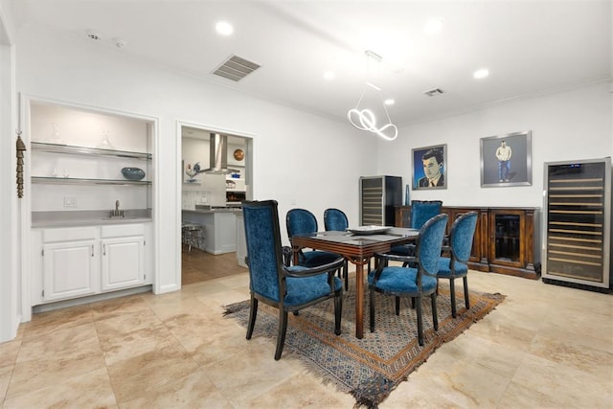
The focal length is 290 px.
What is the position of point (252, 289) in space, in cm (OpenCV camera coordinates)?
(-44, 69, 231)

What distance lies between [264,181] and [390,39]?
254 centimetres

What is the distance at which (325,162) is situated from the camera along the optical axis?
5.41m

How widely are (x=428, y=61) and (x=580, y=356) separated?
10.1 ft

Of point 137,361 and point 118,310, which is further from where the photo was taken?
point 118,310

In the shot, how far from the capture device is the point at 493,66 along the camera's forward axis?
11.3ft

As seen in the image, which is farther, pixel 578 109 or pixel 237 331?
pixel 578 109

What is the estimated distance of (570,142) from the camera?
4105 mm

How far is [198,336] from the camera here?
2371 mm

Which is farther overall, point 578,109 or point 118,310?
point 578,109

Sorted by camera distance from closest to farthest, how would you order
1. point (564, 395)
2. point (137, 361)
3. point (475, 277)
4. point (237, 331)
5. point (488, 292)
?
point (564, 395) < point (137, 361) < point (237, 331) < point (488, 292) < point (475, 277)

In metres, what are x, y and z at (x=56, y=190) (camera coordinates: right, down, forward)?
(-2.94, -0.17, 3.35)

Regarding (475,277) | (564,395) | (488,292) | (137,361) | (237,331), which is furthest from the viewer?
(475,277)

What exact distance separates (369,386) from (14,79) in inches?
142

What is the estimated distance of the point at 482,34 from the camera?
9.09ft

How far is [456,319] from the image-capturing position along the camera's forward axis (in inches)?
105

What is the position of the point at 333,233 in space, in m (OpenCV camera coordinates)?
(0.31, 0.32, 3.21)

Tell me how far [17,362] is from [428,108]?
19.3 feet

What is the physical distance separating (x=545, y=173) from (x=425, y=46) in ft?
8.14

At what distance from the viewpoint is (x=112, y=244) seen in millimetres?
3199

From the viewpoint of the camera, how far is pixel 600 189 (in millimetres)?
3510

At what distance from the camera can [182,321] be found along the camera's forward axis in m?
2.67

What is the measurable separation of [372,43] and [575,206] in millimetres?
3343
